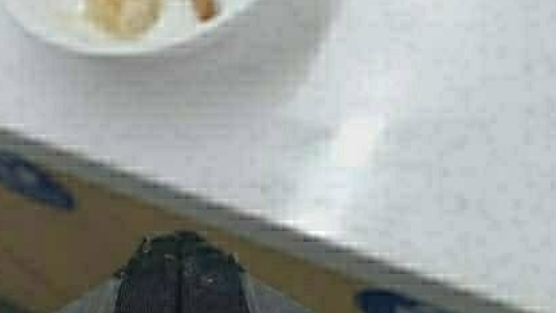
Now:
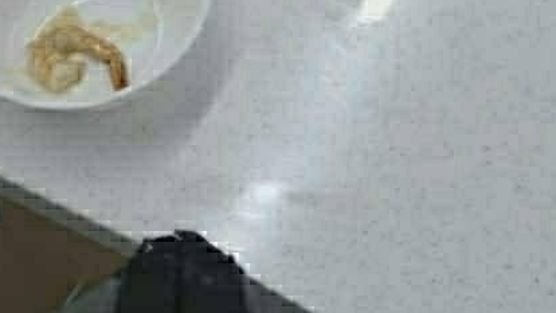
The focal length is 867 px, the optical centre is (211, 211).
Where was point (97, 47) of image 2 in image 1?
out of view
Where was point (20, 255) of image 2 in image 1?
[105, 247]
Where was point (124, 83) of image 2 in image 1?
[211, 12]
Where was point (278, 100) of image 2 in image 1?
[418, 12]
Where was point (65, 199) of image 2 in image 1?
[152, 170]
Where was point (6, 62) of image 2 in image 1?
[61, 6]
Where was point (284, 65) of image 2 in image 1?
out of view
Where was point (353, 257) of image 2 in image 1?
[551, 209]
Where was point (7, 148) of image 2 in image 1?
[73, 114]
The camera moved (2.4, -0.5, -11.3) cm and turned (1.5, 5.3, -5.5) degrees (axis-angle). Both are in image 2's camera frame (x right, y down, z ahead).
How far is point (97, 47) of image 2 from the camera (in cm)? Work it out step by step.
Match in image 1: out of view, so can't triangulate
Depth by eye ≈ 50.8 cm
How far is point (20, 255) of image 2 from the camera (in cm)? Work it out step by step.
Match in image 1: (105, 247)
Lens distortion: small
Without the rotation = (105, 247) rotated by (-1.5, -5.3, 5.5) degrees = (18, 256)
Shift in x = 18 - 20 = -2 px, too small to triangulate
Depth by eye ≈ 72.4 cm
